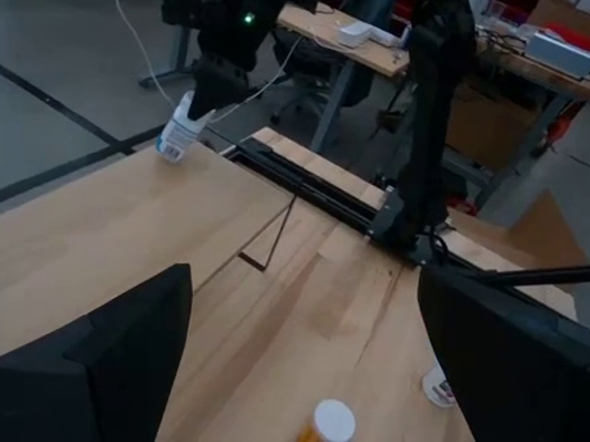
Q: When pixel columns are numbered from the left, which object has the smaller column index, the white bottle at (181,131) or the white cap at (336,423)?
A) the white cap
B) the white bottle
A: B) the white bottle
Q: If I exchange the positions of the white cap at (336,423) and the white bottle at (181,131), which way does the white bottle at (181,131) travel in this photo, right or left?
A) right
B) left
A: A) right
